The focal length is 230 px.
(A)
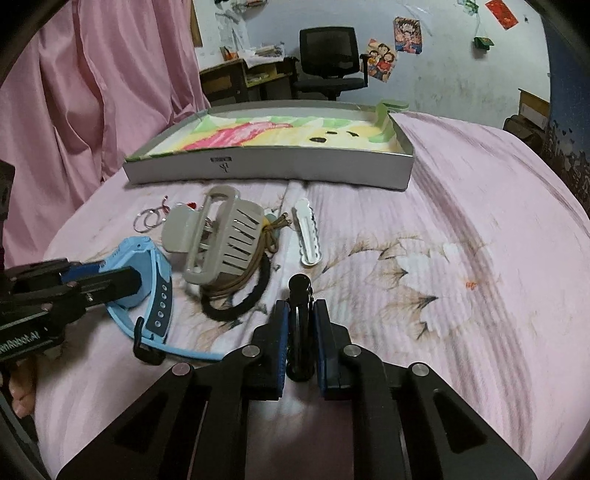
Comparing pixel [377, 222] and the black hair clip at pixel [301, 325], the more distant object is pixel [377, 222].
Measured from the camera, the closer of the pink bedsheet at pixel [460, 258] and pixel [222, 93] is the pink bedsheet at pixel [460, 258].
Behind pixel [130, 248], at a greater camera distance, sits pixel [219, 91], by 72.1 cm.
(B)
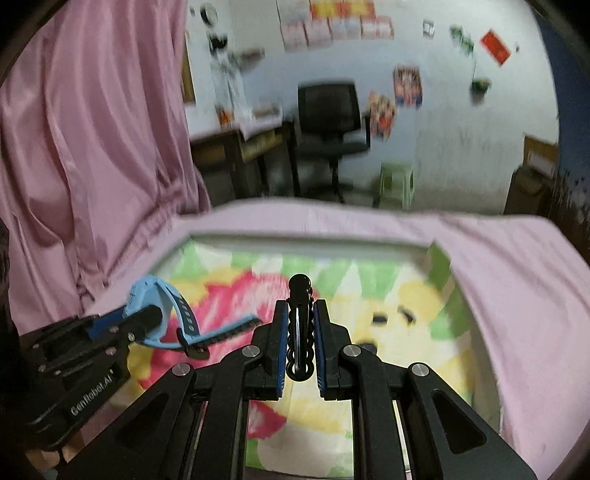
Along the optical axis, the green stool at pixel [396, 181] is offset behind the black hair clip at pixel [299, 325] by 147.7 cm.
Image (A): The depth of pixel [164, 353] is 9.4 cm.
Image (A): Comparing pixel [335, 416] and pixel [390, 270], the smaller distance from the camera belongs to pixel [335, 416].
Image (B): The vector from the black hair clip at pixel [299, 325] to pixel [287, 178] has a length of 201.7 cm.
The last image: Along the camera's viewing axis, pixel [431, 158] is 164.0 cm out.
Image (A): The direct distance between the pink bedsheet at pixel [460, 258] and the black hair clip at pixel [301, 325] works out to 11.0 cm.
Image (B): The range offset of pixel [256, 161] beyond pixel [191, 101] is 87.8 cm.
